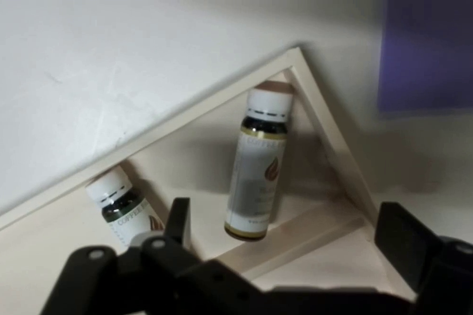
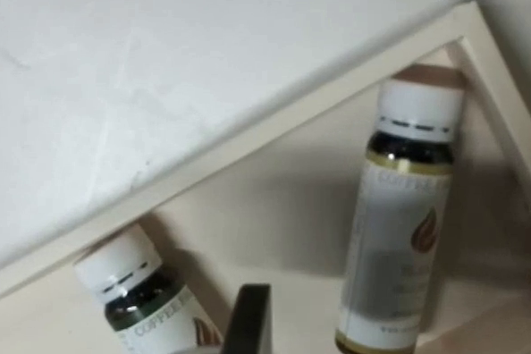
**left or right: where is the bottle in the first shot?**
left

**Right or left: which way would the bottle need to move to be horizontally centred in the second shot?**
right

